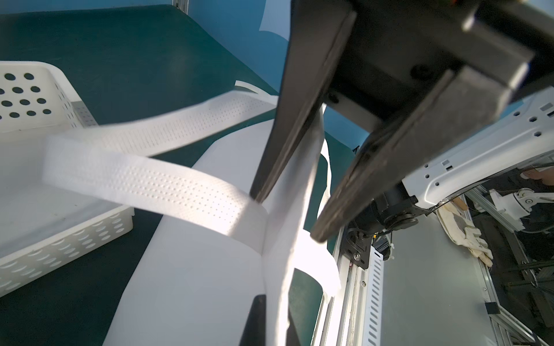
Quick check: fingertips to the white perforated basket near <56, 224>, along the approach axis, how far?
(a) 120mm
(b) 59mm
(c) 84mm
a
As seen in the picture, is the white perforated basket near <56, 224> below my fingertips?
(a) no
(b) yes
a
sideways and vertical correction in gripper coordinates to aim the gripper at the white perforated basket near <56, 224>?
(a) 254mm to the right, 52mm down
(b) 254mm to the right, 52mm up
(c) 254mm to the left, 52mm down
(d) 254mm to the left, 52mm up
c
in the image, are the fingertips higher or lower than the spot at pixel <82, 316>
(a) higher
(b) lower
a
